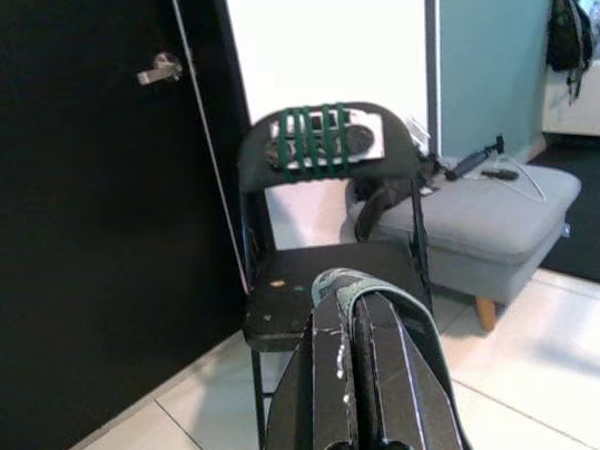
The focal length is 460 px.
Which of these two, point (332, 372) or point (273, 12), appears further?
point (273, 12)

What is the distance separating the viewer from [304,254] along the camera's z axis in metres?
1.097

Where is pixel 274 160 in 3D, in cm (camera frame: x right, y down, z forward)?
(-5.5, -14.2, 102.4)

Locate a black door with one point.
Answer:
[76, 244]

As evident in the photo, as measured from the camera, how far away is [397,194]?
1296 mm

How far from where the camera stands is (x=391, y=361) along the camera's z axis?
77mm

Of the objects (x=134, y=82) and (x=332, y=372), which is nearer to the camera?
(x=332, y=372)

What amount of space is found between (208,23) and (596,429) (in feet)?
4.032

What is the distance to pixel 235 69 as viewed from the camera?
3.407 ft

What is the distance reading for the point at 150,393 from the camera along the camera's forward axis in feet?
4.059

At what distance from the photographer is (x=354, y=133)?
3.276 ft

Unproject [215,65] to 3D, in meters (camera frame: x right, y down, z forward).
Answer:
(-0.191, -0.364, 1.052)

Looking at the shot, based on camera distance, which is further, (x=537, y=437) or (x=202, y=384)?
(x=202, y=384)

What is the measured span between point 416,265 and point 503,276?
11.54 inches

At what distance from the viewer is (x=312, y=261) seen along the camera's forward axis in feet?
3.470

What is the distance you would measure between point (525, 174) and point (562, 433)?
737mm

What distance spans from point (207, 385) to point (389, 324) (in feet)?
4.160

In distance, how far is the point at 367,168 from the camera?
101.3 centimetres
